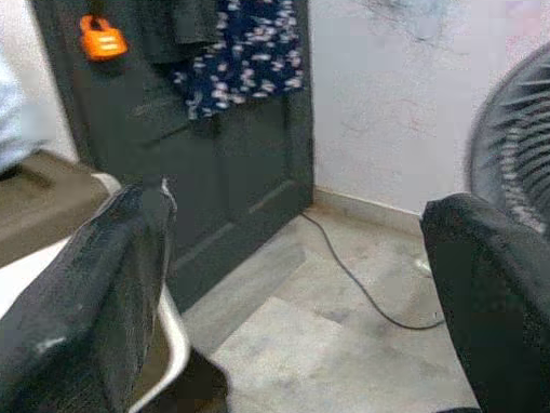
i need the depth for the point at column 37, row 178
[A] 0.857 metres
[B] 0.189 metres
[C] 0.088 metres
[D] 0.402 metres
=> [D] 0.402 metres
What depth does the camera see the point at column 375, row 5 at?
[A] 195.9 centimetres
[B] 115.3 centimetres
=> [B] 115.3 centimetres
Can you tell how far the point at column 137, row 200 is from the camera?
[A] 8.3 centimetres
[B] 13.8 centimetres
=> [A] 8.3 centimetres
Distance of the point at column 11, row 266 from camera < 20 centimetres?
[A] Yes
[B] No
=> [B] No
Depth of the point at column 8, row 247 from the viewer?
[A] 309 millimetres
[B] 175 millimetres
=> [A] 309 millimetres
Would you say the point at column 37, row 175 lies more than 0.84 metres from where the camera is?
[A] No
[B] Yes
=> [A] No
